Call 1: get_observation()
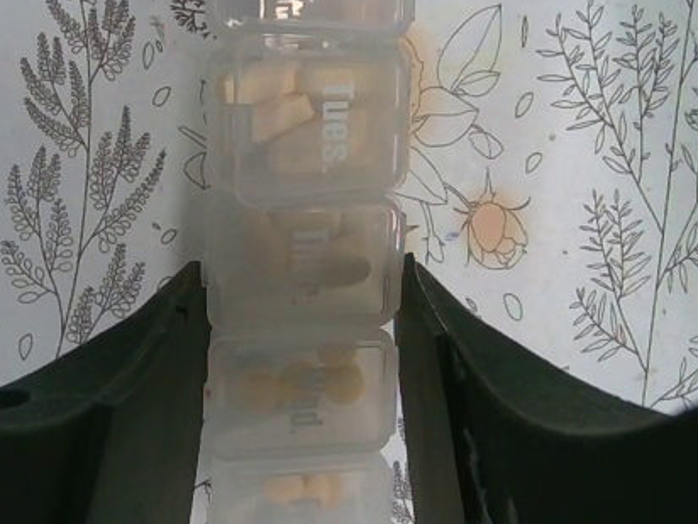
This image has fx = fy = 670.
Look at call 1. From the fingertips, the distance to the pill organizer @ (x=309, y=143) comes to 37 millimeters.
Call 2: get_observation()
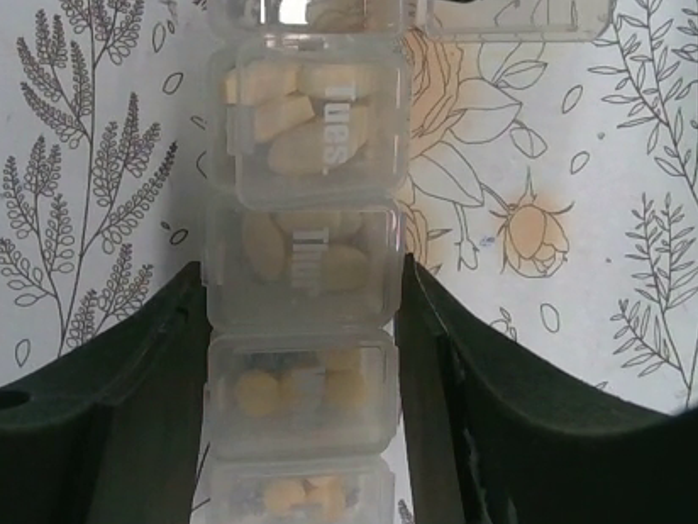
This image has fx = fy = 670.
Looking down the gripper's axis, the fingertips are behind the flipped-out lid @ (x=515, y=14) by 49 millimeters.
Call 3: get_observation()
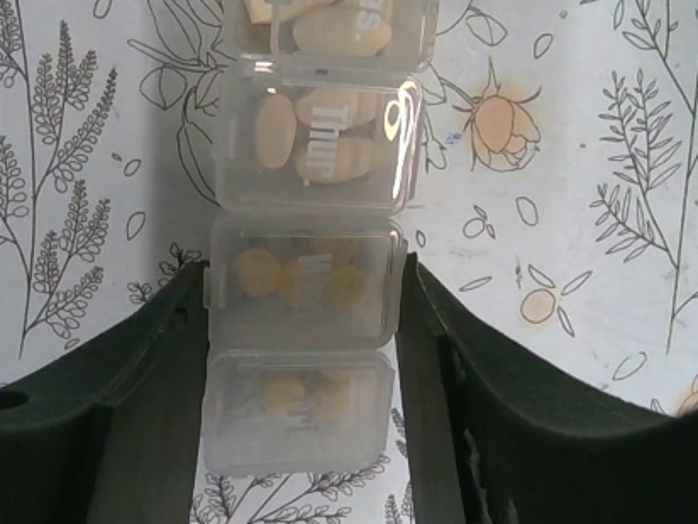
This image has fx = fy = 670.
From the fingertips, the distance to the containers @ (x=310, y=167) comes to 28 millimeters.
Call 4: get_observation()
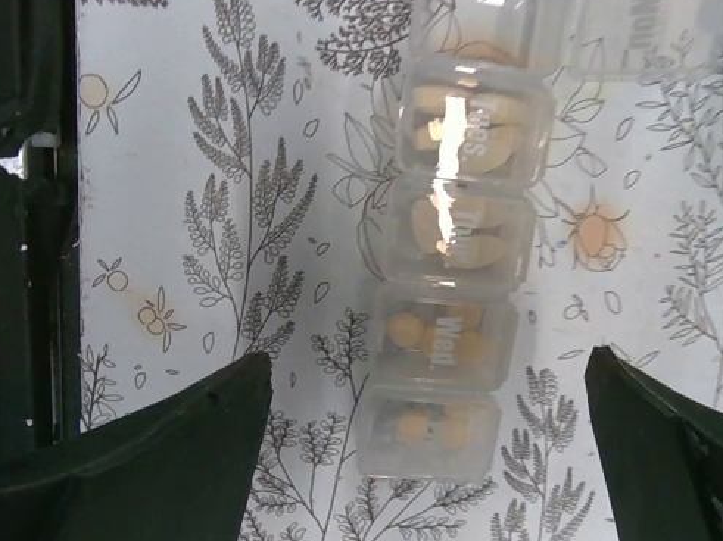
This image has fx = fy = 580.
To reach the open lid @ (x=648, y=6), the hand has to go right.
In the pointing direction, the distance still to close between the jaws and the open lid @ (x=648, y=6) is 91 millimeters.
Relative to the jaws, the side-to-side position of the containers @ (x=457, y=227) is 8 millimeters right.
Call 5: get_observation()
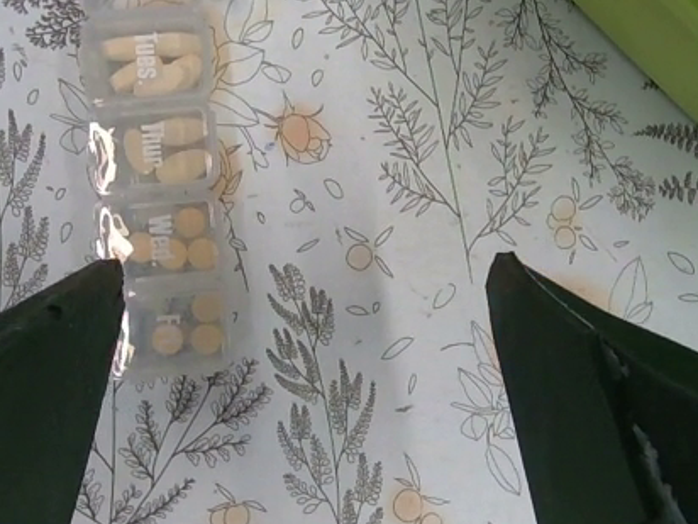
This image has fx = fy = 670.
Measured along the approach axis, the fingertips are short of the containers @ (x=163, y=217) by 56 millimeters.
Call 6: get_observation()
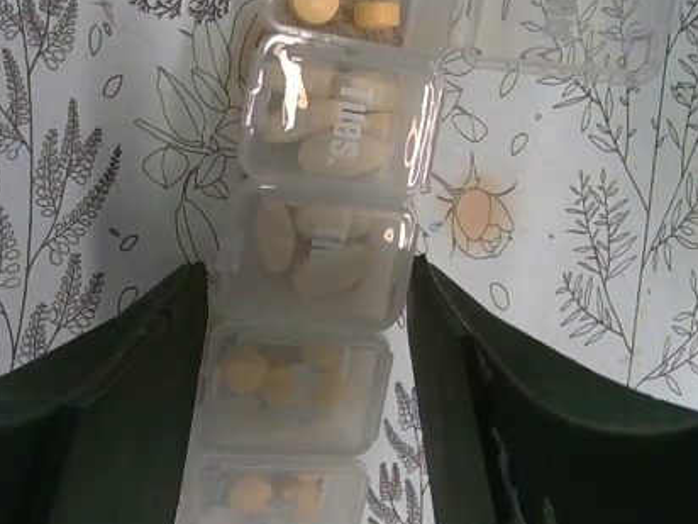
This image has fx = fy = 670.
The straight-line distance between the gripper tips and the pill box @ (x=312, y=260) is 10 millimeters.
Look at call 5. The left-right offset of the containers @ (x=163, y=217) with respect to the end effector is 49 millimeters left.
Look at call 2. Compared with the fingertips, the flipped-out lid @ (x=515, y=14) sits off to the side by 48 millimeters right.
